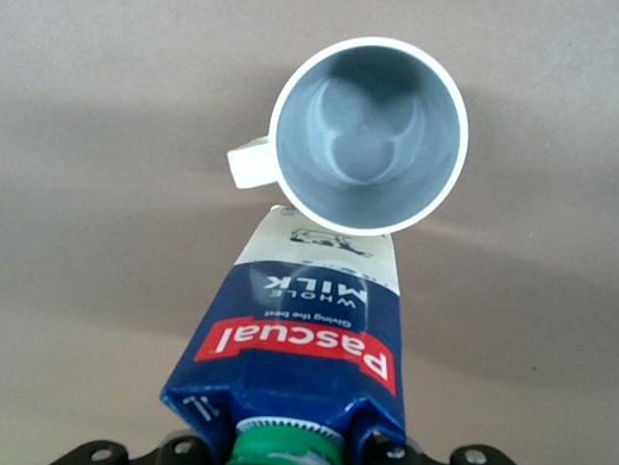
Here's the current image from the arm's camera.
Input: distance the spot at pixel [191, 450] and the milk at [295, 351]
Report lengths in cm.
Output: 3.6
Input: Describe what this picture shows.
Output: A blue and white Pascual whole milk carton with a green cap is held by a dark gripper next to a white mug on a plain brownish surface.
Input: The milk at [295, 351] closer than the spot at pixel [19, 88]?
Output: Yep
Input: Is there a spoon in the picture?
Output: No, there is no spoon in the picture.
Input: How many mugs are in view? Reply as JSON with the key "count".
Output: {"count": 1}
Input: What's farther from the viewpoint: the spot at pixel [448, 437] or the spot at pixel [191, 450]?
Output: spot at pixel [448, 437]
